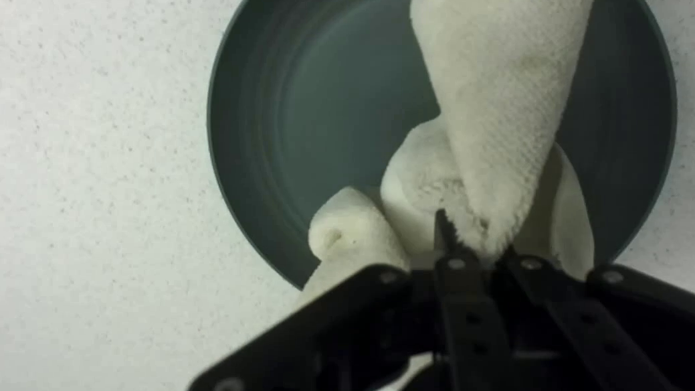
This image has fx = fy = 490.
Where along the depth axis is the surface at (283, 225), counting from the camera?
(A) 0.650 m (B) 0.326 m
(B) 0.326 m
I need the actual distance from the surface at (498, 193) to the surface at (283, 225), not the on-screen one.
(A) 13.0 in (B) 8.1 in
(B) 8.1 in
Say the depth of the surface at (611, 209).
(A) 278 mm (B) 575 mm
(A) 278 mm
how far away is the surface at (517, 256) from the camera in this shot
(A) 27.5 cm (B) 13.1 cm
(B) 13.1 cm
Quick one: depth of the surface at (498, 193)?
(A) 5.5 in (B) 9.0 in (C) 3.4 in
(A) 5.5 in
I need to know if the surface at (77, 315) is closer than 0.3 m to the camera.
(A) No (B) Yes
(A) No
